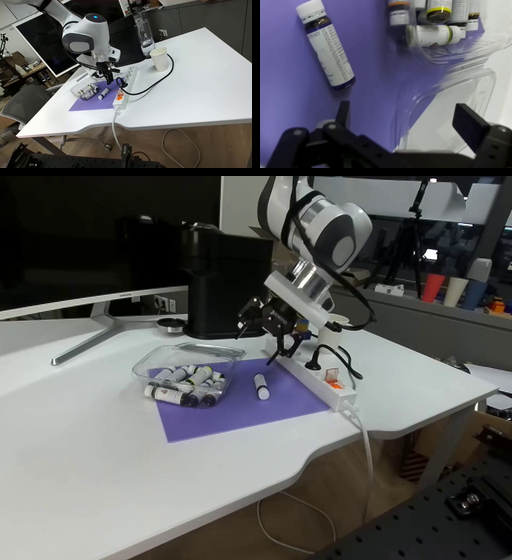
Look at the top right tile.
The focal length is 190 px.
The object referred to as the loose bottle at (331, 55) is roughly 3.0 inches long.
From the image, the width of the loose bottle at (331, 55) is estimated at 0.9 inches.
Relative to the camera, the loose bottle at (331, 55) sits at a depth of 6.4 inches.
